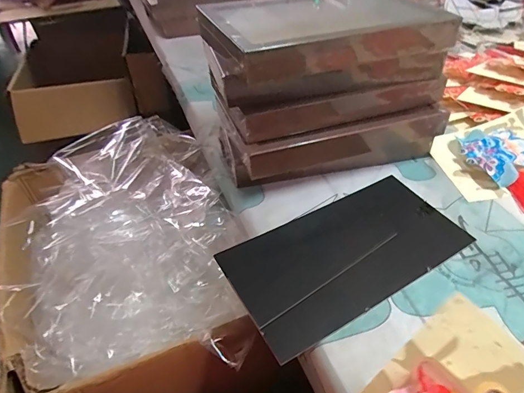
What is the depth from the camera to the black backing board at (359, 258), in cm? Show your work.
Edges: (255, 326), (440, 212)
Physical size parallel to the image plane: about 29.4 cm
Apparent size = sqrt((440 - 255)^2 + (326 - 212)^2) = 217 px
Focal length: about 370 px
Distance = focal length * physical size / apparent size = 370 * 29.4 / 217 = 50.1 cm
